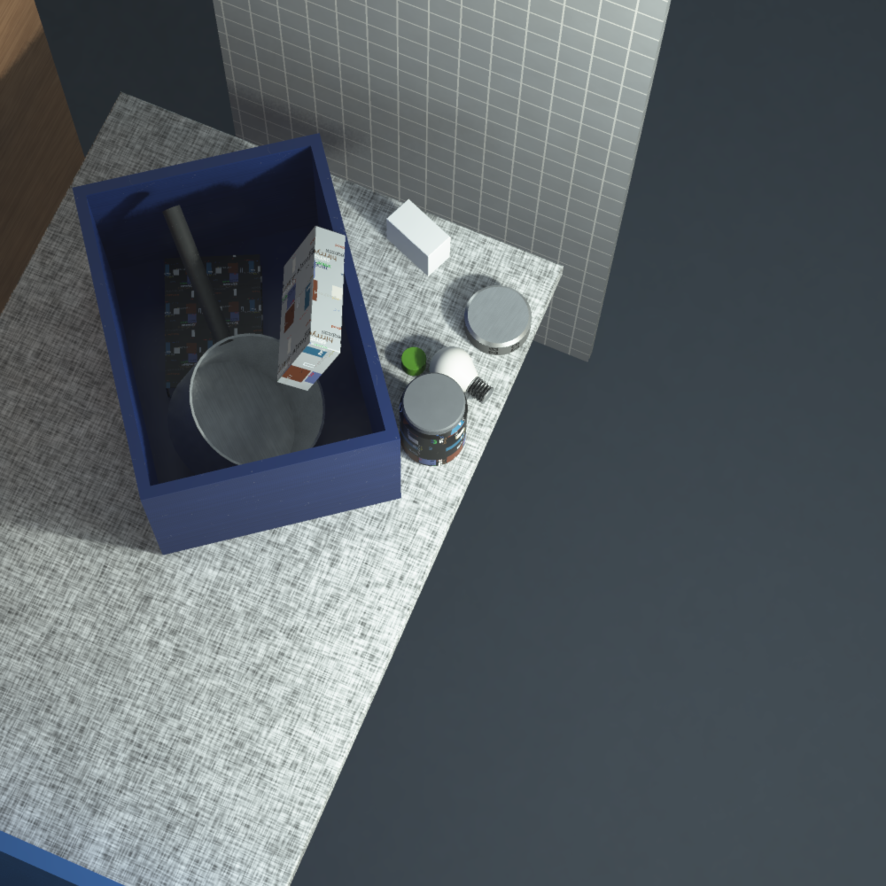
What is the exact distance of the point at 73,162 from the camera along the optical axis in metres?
2.979

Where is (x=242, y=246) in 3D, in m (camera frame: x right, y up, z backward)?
(-0.258, 0.252, -2.649)

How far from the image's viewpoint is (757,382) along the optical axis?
362.1 cm

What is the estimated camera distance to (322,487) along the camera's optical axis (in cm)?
242.7

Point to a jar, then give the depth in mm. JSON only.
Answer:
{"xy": [432, 419], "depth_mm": 2445}

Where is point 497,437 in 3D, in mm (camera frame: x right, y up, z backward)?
(95, 10, -3580)

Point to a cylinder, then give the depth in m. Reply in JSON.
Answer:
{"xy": [414, 361], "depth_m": 2.581}

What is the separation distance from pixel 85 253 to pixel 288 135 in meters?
0.721

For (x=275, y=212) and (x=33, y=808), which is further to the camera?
(x=275, y=212)

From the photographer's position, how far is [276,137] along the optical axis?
10.877 ft

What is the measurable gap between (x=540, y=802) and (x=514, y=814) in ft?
0.154

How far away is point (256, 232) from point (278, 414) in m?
0.255

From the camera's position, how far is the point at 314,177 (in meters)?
2.517

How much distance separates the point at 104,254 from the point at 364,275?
1.095ft

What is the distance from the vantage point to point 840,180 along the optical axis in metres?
3.754

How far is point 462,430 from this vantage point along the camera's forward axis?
2488 millimetres

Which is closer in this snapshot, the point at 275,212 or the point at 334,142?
the point at 275,212

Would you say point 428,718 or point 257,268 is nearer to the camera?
point 257,268

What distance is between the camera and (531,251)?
10.858 feet
